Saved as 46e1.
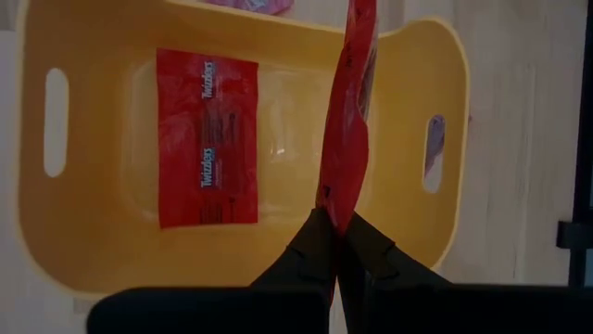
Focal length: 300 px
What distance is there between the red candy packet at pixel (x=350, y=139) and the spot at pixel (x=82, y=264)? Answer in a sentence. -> The red candy packet at pixel (x=350, y=139) and the spot at pixel (x=82, y=264) are 13.0 centimetres apart.
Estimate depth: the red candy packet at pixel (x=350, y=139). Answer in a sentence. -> The red candy packet at pixel (x=350, y=139) has a depth from the camera of 9.0 centimetres.
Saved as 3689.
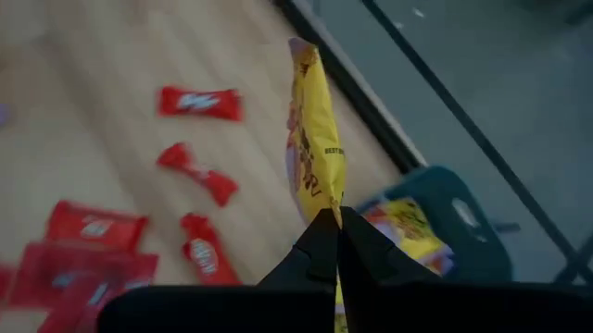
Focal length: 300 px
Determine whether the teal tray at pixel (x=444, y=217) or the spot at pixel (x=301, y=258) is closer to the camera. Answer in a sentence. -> Between the teal tray at pixel (x=444, y=217) and the spot at pixel (x=301, y=258), the one closer to the camera is the spot at pixel (x=301, y=258).
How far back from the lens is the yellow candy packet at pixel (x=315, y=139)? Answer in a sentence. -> The yellow candy packet at pixel (x=315, y=139) sits 10.8 centimetres from the camera.
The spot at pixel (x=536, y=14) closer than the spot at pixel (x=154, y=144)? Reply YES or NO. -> NO
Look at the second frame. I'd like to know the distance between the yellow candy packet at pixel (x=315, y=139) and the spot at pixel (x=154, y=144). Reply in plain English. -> Straight-line distance, the yellow candy packet at pixel (x=315, y=139) to the spot at pixel (x=154, y=144): 26.9 centimetres.
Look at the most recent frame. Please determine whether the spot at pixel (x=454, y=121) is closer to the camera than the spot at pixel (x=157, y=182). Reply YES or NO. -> NO
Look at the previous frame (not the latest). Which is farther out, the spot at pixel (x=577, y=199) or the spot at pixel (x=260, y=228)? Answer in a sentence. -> Of the pair the spot at pixel (x=577, y=199) and the spot at pixel (x=260, y=228), the one farther out is the spot at pixel (x=577, y=199).
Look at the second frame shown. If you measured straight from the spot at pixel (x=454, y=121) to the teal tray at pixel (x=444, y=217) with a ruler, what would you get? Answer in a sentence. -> The spot at pixel (x=454, y=121) and the teal tray at pixel (x=444, y=217) sit about 133.0 centimetres from each other.
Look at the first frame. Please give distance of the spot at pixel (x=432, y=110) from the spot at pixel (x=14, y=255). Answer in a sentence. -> Between the spot at pixel (x=432, y=110) and the spot at pixel (x=14, y=255), the distance is 27.1 centimetres.
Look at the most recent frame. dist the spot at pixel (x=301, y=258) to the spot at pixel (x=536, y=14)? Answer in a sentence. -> The vector from the spot at pixel (x=301, y=258) to the spot at pixel (x=536, y=14) has a length of 250.0 centimetres.
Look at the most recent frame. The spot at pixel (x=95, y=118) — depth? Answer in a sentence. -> The spot at pixel (x=95, y=118) has a depth from the camera of 31.7 centimetres.
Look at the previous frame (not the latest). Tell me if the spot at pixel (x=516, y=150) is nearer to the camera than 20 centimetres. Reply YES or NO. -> NO
